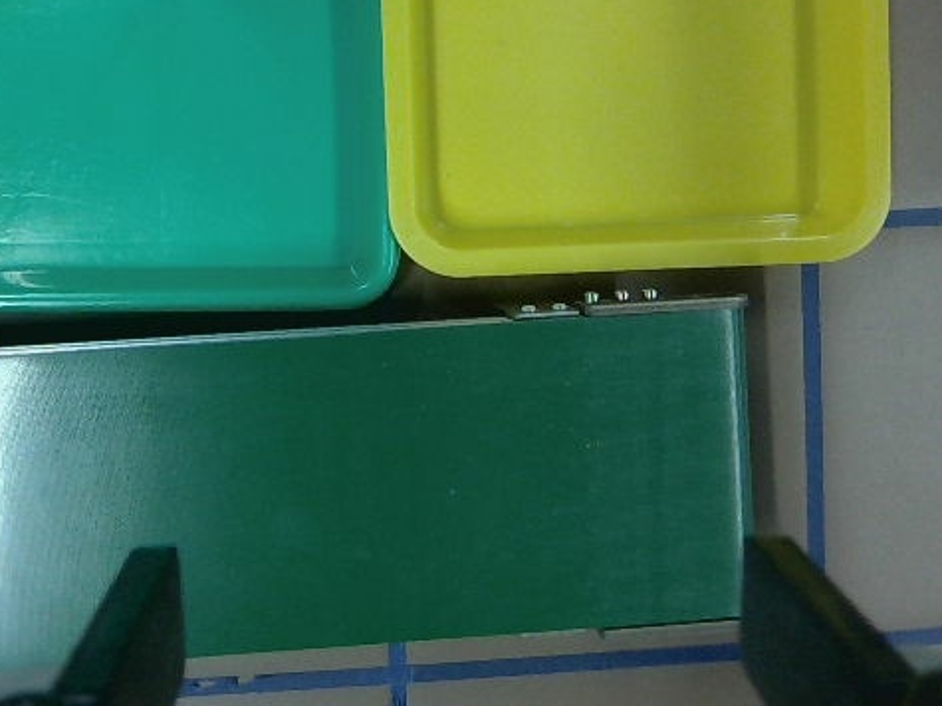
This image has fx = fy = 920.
Q: To push the green tray at 141,72 aside, should the gripper travel along the right or left part of the frame?
A: left
Q: If I add a logo on one half, which half keeps it off the part of the yellow tray at 635,26, left or right?
A: left
Q: Were the photo reflected across its vertical midline, where would the green tray at 141,72 end up, left or right?
A: right
